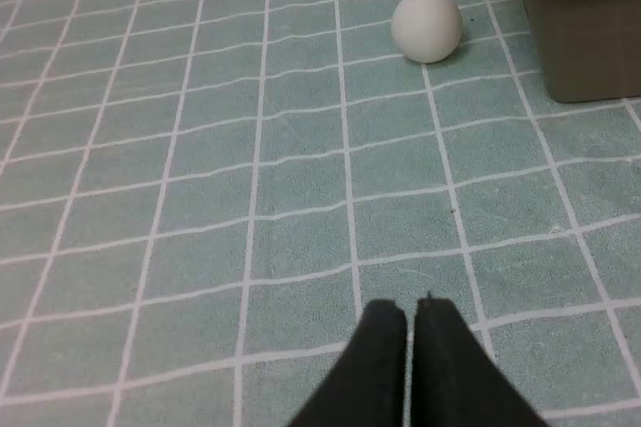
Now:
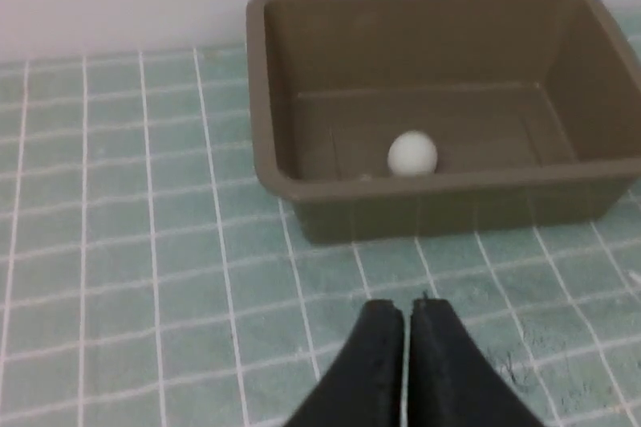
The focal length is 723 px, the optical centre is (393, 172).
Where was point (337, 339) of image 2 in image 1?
[615, 214]
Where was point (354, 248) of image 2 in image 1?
[628, 104]
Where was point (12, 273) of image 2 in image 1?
[174, 148]
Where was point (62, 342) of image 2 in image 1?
[226, 218]
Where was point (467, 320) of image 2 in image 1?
out of view
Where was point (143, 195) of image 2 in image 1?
[332, 66]
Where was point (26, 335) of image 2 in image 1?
[183, 211]
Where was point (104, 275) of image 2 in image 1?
[283, 147]
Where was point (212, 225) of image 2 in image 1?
[419, 90]
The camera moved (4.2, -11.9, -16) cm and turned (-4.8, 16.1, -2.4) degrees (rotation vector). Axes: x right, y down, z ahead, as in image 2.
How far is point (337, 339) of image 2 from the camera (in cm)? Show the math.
Same point in image 1: (615, 214)
Lens distortion: small
With the camera's turn undone = (615, 214) rotated by (4.8, -16.1, 2.4) degrees = (404, 157)
Disparity in y = 157 - 339 = -182 px
Pixels from centre = 157 - 172 = -15 px
Depth = (focal length * move down - pixels from centre * move ahead) / disparity = (723 * (-11.9) - (-15) * (-16)) / (-182) = (-8603.7 - 240) / (-182) = -8843.7 / (-182) = 48.6 cm
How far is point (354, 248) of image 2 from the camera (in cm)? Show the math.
Same point in image 1: (628, 104)
Lens distortion: small
With the camera's turn undone = (628, 104) rotated by (4.8, -16.1, 2.4) degrees = (422, 52)
Disparity in y = 52 - 248 = -196 px
Pixels from centre = 52 - 172 = -120 px
Depth = (focal length * move down - pixels from centre * move ahead) / disparity = (723 * (-11.9) - (-120) * (-16)) / (-196) = (-8603.7 - 1920) / (-196) = -10523.7 / (-196) = 53.7 cm
